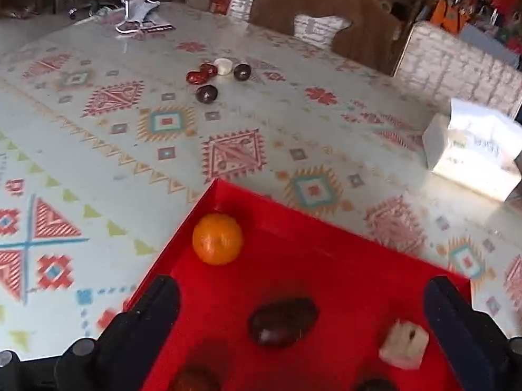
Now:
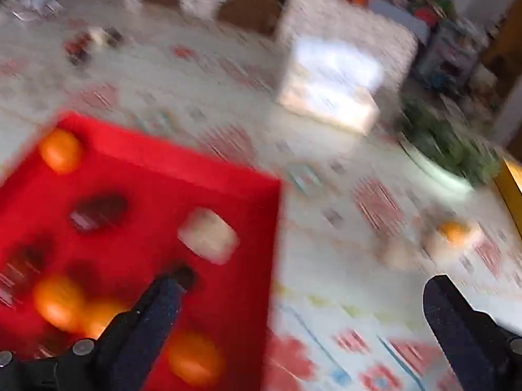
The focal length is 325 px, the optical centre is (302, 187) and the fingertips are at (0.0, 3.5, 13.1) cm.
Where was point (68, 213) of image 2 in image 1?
[245, 320]
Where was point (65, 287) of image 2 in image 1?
out of view
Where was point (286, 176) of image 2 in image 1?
[453, 261]
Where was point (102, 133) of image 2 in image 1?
[269, 212]
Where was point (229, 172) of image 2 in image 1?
[428, 273]
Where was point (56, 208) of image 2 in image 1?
[221, 308]
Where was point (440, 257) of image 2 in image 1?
out of view
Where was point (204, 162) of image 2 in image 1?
[398, 258]
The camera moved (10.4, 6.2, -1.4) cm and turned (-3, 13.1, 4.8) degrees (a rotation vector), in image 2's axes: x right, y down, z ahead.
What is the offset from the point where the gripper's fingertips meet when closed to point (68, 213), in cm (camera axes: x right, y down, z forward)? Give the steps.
Same point in image 1: (245, 320)
Lens distortion: too large to triangulate
Depth by eye ≈ 21.3 cm
Right of the camera ≈ -19.0 cm
Down from the camera ≈ 2.1 cm
Offset = (right, down, depth) − fingertips = (-19.0, 2.1, 21.3) − (0.0, 3.5, 13.1) = (-19.0, -1.4, 8.2) cm
Between the fingers? no
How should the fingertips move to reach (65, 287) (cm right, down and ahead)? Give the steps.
Same point in image 1: out of view, so can't triangulate
Depth by eye ≈ 15.3 cm
Right of the camera ≈ -14.5 cm
Down from the camera ≈ 6.1 cm
Offset = (right, down, depth) − fingertips = (-14.5, 6.1, 15.3) − (0.0, 3.5, 13.1) = (-14.5, 2.6, 2.2) cm
Between the fingers? no
